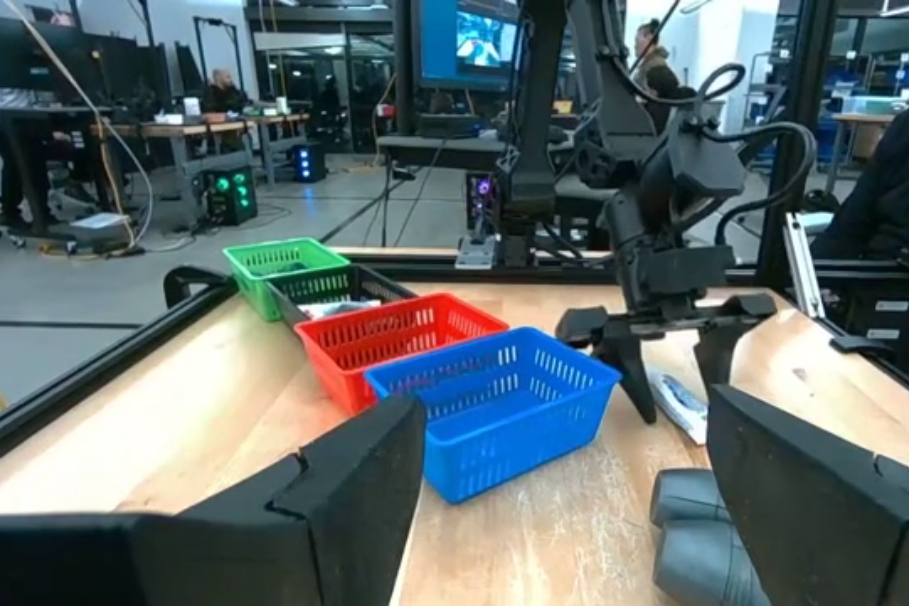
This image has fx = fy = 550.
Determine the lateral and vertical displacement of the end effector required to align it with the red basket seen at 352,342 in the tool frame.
Left by 0.154 m, down by 0.138 m
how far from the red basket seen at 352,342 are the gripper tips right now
~0.406 m
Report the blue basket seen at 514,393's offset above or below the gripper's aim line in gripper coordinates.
Down by 0.166 m
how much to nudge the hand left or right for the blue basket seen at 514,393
Left by 0.010 m
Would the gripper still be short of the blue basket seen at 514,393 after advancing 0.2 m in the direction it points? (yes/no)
Yes
